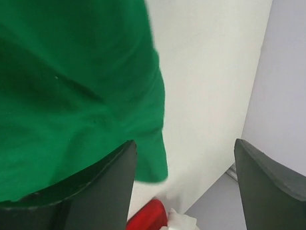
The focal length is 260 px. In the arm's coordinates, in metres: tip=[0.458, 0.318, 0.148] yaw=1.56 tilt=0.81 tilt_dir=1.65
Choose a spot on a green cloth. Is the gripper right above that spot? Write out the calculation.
Green cloth: pixel (54, 72)
Where the gripper would land: (72, 58)
Error right in the picture: about -0.024 m
Error up in the picture: about 0.016 m (measured in the arm's xy plane; from this camera angle, the point appears below the landing spot)
Picture right, in the arm's axes = (cos(yaw), sin(yaw)) = (cos(1.56), sin(1.56)) = (0.011, 1.000)
Picture up, in the arm's axes = (-sin(yaw), cos(yaw)) = (-1.000, 0.011)
Move = error right * picture right + error up * picture up = -0.024 * (0.011, 1.000) + 0.016 * (-1.000, 0.011) = (-0.016, -0.024) m
Goal = tip + move = (0.458, 0.318) + (-0.016, -0.024) = (0.442, 0.294) m
Distance to move = sqrt((-0.016)^2 + (-0.024)^2) = 0.029 m
Lined up (within 0.02 m)? 0.029 >= 0.02, so no
